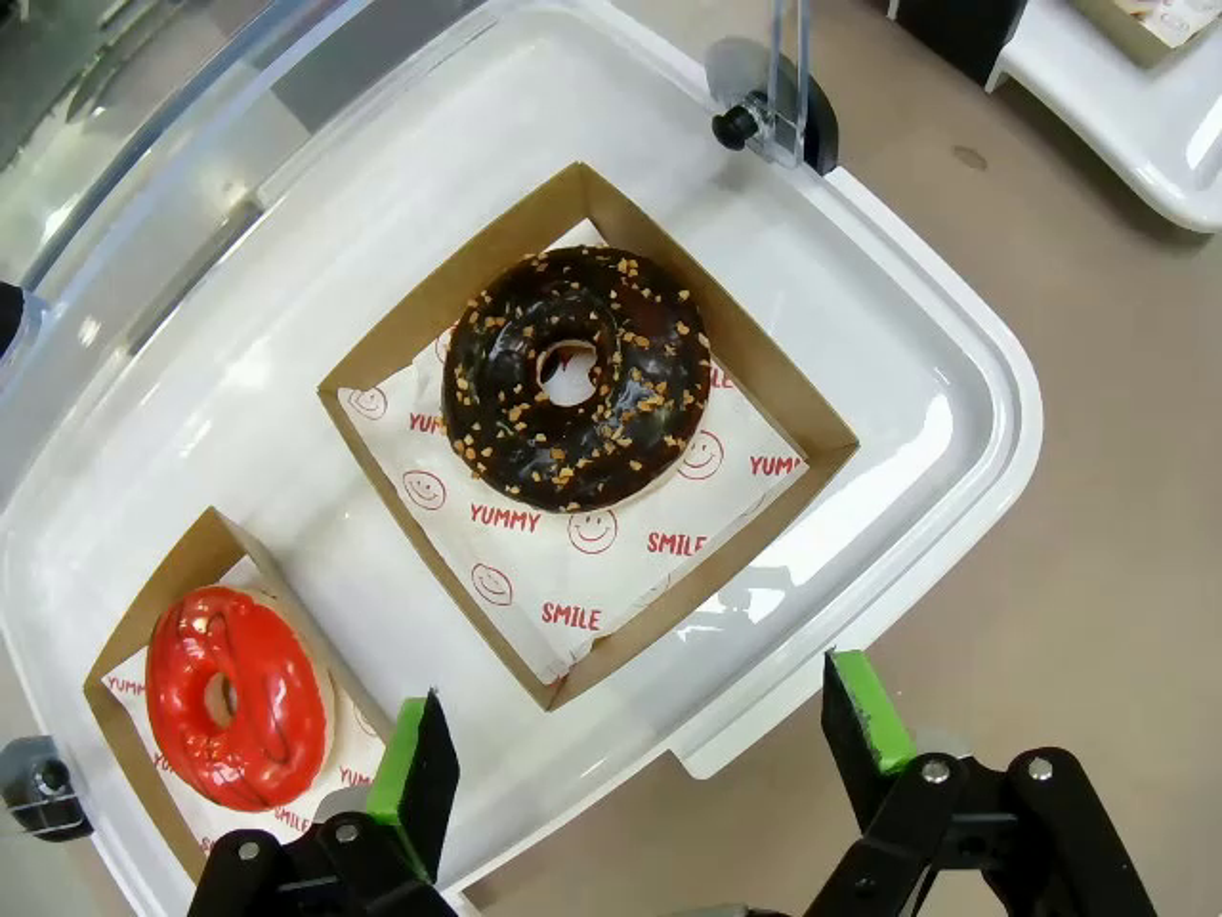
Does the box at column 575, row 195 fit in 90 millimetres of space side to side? No.
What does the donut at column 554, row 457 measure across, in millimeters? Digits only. 89
